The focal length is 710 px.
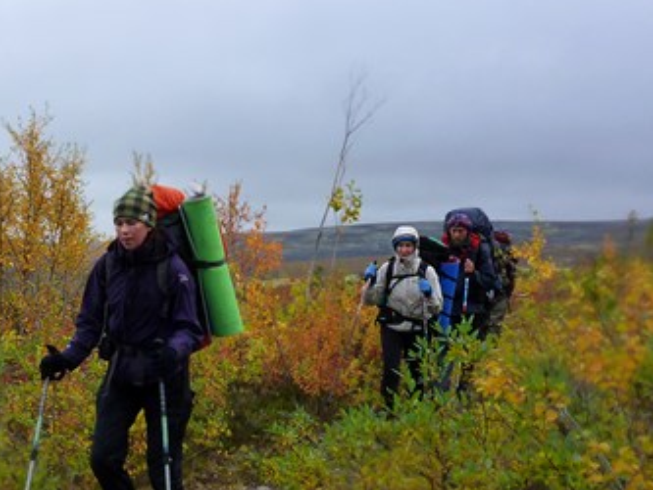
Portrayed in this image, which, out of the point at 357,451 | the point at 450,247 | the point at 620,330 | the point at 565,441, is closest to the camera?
the point at 620,330

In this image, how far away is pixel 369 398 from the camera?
8.31m

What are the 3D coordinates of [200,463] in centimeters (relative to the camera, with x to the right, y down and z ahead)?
(-128, 224, 704)

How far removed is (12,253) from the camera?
62.9 ft

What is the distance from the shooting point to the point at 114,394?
4460mm

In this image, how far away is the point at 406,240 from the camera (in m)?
7.70

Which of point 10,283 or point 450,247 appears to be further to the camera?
point 10,283

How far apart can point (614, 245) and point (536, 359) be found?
76 centimetres

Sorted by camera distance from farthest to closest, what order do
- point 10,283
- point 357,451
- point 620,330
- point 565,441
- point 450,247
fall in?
point 10,283
point 450,247
point 357,451
point 565,441
point 620,330

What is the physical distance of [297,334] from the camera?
29.9ft

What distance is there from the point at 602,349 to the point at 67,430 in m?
4.13

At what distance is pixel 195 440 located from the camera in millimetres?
7060

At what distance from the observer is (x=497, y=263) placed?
32.2 ft

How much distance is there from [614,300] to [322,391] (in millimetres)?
5744

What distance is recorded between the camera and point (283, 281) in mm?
11374

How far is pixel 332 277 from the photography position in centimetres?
1205

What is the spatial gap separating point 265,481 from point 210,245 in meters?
3.09

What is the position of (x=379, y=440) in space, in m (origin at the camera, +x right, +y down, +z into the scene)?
(0.36, 1.37, 5.01)

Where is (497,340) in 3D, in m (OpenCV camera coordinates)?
(1.18, 0.68, 5.18)

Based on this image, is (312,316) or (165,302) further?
(312,316)

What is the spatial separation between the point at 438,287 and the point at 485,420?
10.0 feet

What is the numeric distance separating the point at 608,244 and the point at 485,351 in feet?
6.13

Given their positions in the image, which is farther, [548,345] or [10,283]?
[10,283]
